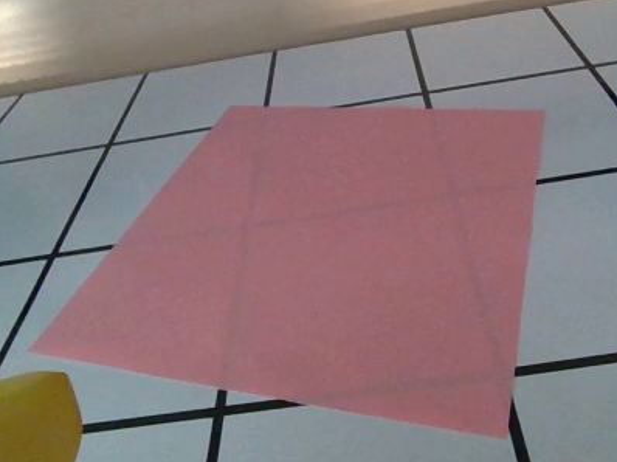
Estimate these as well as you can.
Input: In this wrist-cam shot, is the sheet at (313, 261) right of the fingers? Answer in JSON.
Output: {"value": false}
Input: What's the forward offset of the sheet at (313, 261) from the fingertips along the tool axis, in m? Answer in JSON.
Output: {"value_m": 0.158}
